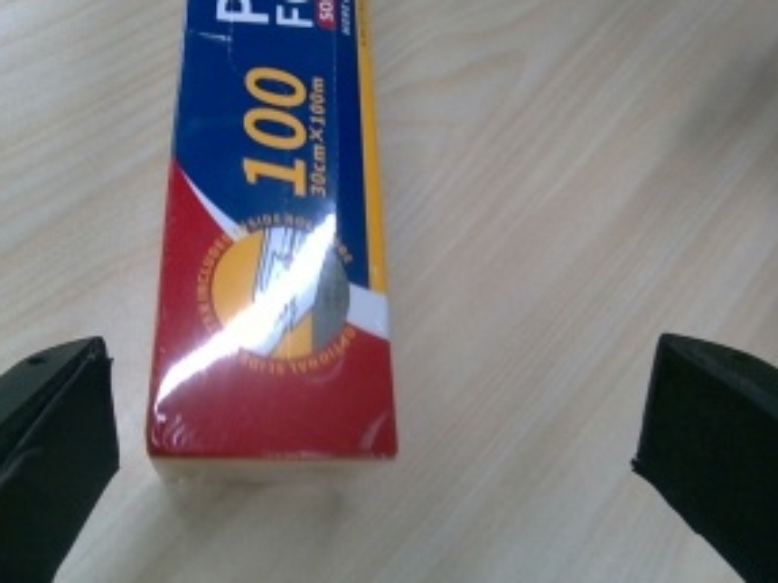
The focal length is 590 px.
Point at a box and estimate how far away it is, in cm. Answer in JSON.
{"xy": [269, 397], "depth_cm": 12.0}
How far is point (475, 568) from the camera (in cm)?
17.1
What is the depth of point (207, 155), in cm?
13.5
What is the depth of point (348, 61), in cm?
15.0
